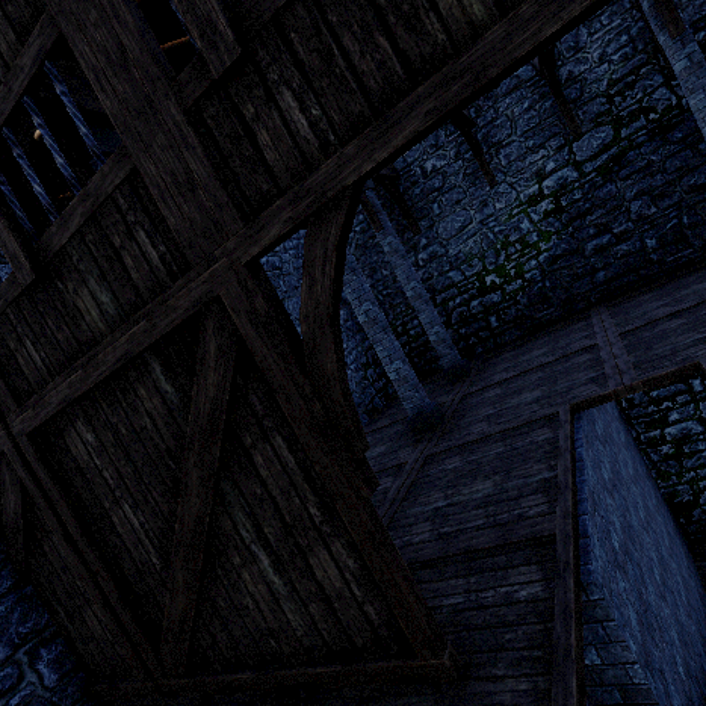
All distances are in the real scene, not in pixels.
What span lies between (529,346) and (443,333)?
201cm

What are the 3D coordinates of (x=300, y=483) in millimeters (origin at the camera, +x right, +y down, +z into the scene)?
(-360, 875, 3167)

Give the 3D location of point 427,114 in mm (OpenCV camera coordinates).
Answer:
(321, -1066, 2295)

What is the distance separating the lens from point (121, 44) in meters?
2.78

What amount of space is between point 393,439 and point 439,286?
6.08 metres

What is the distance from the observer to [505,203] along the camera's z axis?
13322mm

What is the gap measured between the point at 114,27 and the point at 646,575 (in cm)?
717

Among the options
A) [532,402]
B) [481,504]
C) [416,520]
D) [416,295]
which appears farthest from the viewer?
[416,295]

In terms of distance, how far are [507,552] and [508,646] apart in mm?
1124

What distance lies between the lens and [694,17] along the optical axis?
37.0 feet

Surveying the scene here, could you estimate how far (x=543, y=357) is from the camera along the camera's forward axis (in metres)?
10.4

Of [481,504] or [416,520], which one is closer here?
[481,504]

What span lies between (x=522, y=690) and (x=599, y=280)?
38.3ft

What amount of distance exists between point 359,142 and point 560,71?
1222 cm

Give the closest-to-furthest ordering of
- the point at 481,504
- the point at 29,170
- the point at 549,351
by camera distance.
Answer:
1. the point at 29,170
2. the point at 481,504
3. the point at 549,351

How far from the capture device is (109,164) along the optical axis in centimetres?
304

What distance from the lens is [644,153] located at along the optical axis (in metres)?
12.0

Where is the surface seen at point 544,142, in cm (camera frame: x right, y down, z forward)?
(461, -508, 1271)

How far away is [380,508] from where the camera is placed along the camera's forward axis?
653cm

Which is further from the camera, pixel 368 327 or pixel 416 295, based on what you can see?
pixel 416 295

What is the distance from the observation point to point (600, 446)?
23.7 feet

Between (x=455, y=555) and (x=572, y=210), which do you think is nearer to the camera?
(x=455, y=555)

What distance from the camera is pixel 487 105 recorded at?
12958 mm
